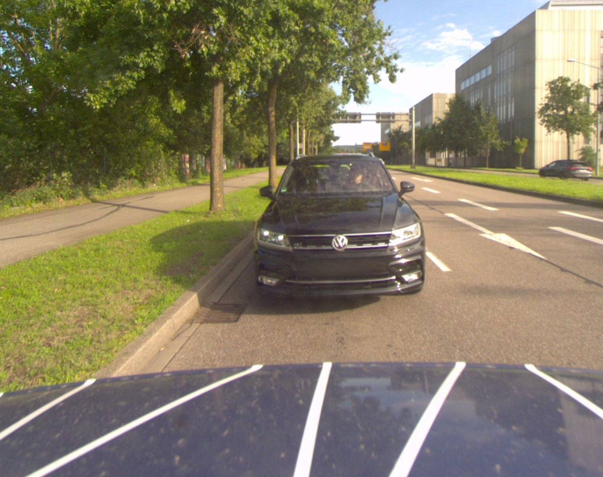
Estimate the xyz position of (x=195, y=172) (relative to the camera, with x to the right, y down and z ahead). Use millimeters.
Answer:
(-6961, -4400, 26156)

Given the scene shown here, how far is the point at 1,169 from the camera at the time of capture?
1064 centimetres

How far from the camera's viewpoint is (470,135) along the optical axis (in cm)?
5955

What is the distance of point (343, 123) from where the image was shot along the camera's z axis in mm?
43074

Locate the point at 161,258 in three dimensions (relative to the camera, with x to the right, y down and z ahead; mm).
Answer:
(-2263, 286, 6780)

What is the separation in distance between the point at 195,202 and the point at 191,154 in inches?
455

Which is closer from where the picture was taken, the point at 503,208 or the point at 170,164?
the point at 503,208

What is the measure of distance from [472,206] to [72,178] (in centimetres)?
1299

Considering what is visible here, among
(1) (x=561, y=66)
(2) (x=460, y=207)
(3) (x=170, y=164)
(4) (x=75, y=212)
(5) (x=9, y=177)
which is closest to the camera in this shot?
(5) (x=9, y=177)

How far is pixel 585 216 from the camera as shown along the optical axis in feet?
32.5

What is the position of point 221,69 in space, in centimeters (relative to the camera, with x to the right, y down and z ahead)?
(-199, -417, 937)

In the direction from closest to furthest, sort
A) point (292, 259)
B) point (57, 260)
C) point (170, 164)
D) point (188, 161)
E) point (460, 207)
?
point (292, 259) → point (57, 260) → point (460, 207) → point (170, 164) → point (188, 161)

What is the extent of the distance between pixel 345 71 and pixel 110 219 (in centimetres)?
1056

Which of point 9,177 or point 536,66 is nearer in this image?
point 9,177

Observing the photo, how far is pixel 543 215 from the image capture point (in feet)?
33.9

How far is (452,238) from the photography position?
312 inches

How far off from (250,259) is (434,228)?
19.9 ft

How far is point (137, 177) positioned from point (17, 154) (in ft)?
18.3

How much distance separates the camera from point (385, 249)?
12.3 ft

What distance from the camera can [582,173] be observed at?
24339 mm

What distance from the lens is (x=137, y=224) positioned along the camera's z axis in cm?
1005

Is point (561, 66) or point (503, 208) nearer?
point (503, 208)

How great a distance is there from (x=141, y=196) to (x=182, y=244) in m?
9.22
